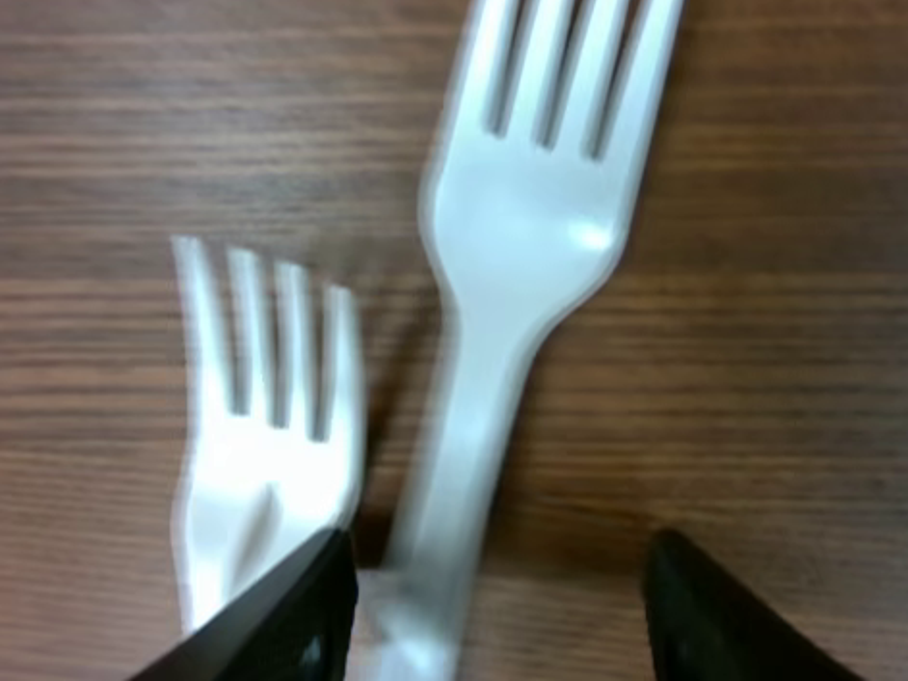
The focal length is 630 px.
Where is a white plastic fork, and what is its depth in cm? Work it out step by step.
Location: (270, 479)
Opposite edges: (189, 435), (363, 435)
Apparent size = 363 - 189 = 174 px
True size ~ 2.9 cm
Distance = focal length * true size / apparent size = 630 * 2.9 / 174 = 10.5 cm
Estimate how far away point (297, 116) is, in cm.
9.3
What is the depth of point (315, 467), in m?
0.100
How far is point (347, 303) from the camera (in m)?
0.096
